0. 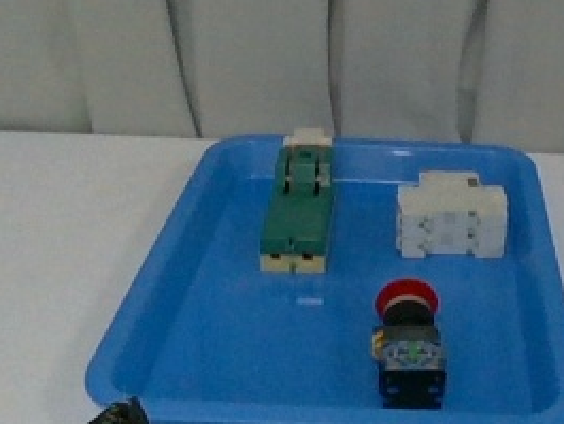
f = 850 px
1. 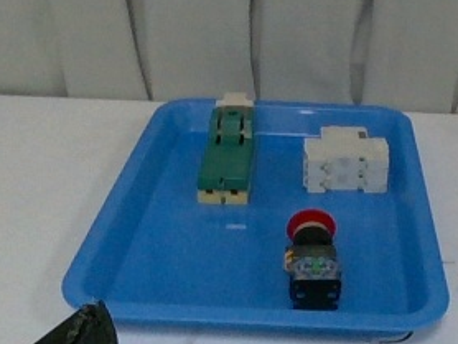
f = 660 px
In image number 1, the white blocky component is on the right.
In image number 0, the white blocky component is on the right.
